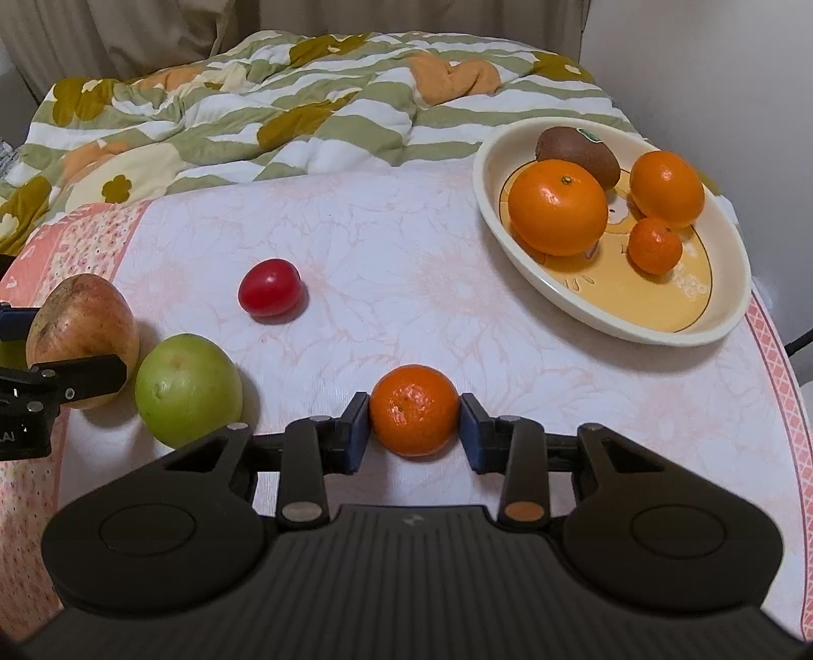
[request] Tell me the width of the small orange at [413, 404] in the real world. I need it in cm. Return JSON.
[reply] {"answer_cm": 3.2}
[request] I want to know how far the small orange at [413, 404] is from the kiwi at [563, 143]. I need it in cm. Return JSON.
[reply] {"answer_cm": 19.7}
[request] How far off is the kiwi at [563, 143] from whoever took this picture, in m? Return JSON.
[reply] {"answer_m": 0.219}
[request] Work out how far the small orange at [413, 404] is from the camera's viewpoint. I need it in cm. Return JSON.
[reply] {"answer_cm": 12.7}
